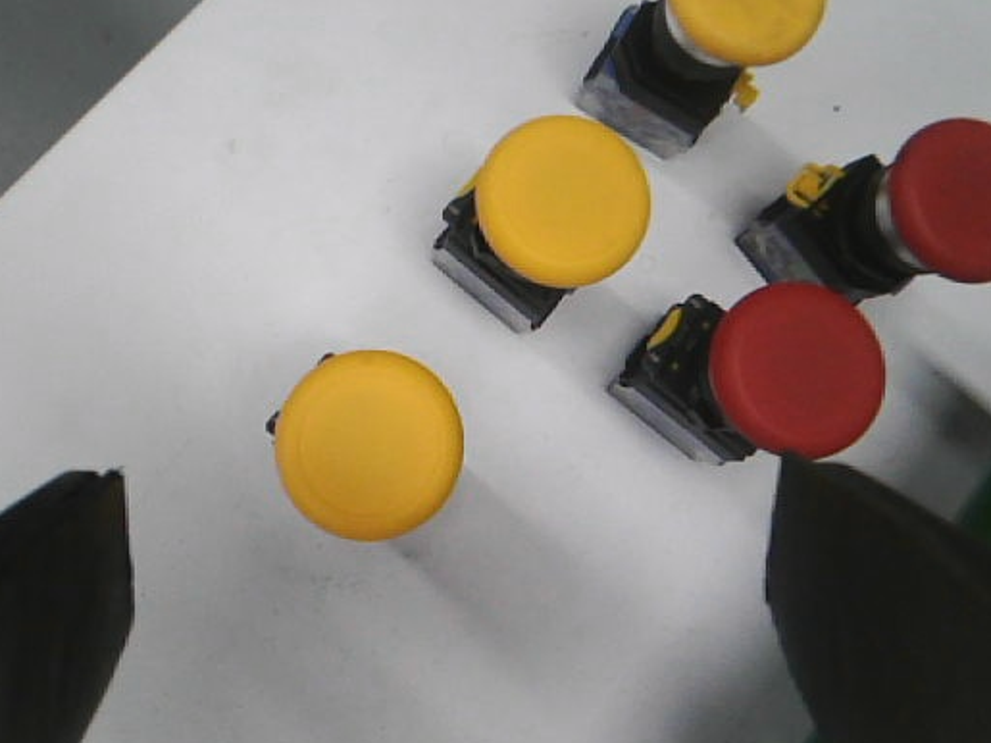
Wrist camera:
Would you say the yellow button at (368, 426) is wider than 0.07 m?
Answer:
no
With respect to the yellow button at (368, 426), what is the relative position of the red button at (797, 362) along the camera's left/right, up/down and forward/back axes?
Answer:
right: 0.09 m, up: 0.01 m and forward: 0.01 m
